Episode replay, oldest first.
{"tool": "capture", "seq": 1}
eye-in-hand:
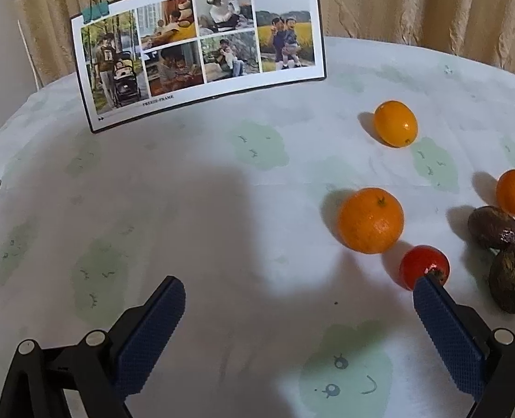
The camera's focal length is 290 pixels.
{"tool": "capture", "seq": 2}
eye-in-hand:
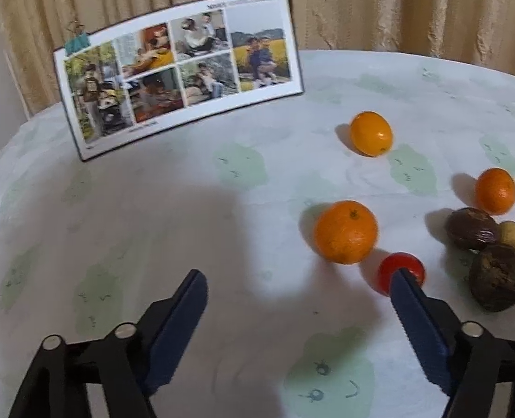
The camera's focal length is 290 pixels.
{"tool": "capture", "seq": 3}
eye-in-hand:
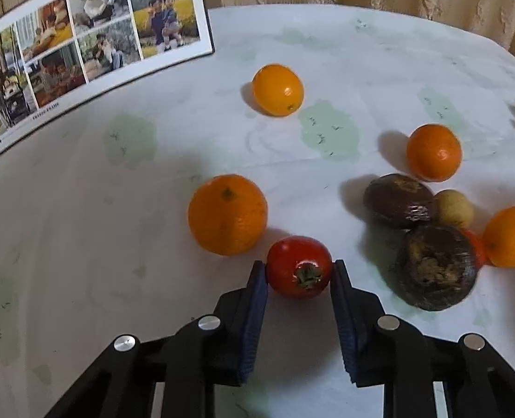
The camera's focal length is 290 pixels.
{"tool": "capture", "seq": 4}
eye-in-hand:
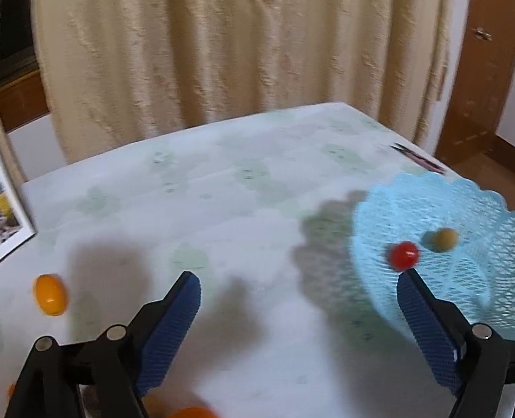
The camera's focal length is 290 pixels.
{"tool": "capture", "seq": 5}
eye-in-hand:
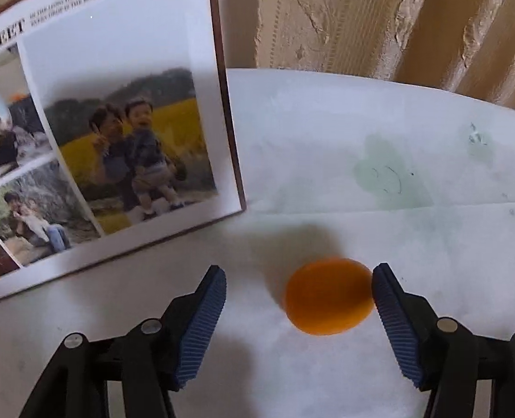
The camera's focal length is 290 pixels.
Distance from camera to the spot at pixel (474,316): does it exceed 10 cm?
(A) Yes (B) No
(A) Yes
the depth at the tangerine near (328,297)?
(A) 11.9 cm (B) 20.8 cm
(A) 11.9 cm
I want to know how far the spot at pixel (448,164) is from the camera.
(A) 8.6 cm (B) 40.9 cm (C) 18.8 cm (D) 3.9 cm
(C) 18.8 cm
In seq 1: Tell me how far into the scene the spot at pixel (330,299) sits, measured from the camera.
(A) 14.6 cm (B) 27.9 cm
(A) 14.6 cm
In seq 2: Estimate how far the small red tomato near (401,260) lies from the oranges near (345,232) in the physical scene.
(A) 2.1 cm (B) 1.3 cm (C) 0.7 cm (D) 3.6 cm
(D) 3.6 cm
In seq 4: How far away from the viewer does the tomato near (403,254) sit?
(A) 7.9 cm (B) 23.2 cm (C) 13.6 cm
(B) 23.2 cm
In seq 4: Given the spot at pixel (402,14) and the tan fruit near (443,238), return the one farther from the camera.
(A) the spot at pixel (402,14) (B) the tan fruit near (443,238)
(A) the spot at pixel (402,14)
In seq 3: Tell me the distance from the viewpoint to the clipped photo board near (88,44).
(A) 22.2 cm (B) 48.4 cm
(A) 22.2 cm
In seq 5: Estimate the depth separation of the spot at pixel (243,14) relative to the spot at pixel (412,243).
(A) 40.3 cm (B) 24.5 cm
(B) 24.5 cm
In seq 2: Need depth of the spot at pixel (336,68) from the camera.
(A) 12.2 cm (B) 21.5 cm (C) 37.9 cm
(C) 37.9 cm
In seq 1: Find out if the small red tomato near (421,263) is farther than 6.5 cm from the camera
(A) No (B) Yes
(B) Yes
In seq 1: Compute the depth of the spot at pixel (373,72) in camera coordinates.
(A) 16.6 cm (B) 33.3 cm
(B) 33.3 cm
